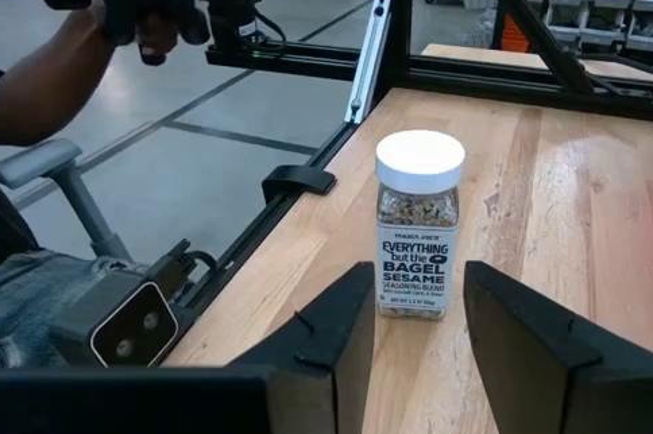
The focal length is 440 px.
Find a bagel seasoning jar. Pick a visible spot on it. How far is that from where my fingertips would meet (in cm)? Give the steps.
Where the fingertips would meet: at (418, 276), depth ≈ 10.9 cm
Bagel seasoning jar: at (417, 223), depth ≈ 22.3 cm
Forward = object depth - fingertip depth = 22.3 - 10.9 = 11.4 cm
Right of the fingertips ≈ 1.0 cm
Down from the fingertips ≈ -0.8 cm
Distance = √(forward² + right² + down²) = √(11.4² + 1.0² + (-0.8)²) = 11.5 cm
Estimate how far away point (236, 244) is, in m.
0.329
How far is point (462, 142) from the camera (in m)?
0.448
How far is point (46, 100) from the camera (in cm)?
48.6
